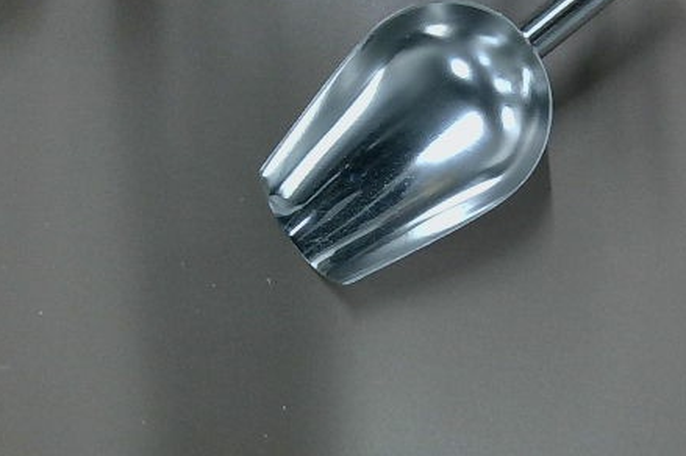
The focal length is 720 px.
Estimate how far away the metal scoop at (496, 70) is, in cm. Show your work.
Physical size: about 7.6 cm
Edge pixels: (455, 2), (544, 151)
Size in pixels = sqrt((544 - 455)^2 + (151 - 2)^2) = 174 px
Distance = focal length * physical size / size in pixels = 720 * 7.6 / 174 = 31.4 cm
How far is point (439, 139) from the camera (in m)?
0.330
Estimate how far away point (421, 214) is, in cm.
33.4
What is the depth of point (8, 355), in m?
0.353
